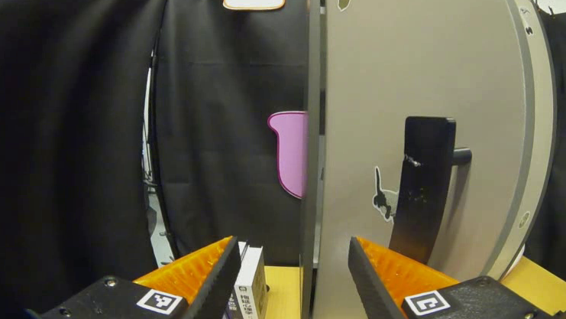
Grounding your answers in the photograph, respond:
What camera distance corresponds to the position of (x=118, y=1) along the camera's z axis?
1.234 ft

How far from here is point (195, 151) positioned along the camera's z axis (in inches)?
26.39

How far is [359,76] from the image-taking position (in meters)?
0.218

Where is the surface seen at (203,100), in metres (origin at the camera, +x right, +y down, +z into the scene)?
(-0.225, -0.182, 0.640)

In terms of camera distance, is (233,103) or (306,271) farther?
(233,103)

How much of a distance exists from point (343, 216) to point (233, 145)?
471mm

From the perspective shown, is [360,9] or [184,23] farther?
[184,23]

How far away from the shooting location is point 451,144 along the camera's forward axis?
0.316ft

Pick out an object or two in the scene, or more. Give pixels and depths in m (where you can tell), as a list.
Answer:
- small cat sticker [381,194]
- small box [250,286]: 0.409 m
- black handle [424,184]

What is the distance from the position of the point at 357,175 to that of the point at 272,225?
557 millimetres

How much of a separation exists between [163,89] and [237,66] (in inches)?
8.88

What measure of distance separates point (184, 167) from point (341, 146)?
53.1 cm

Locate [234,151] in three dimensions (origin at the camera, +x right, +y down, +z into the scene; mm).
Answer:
(-136, -23, 681)

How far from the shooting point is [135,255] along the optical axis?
0.594m

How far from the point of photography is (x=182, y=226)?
70.0 centimetres

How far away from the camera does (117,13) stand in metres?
0.399

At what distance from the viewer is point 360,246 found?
0.438 feet

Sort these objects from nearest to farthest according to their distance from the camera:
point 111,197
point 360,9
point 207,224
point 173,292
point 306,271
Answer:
point 173,292, point 360,9, point 306,271, point 111,197, point 207,224
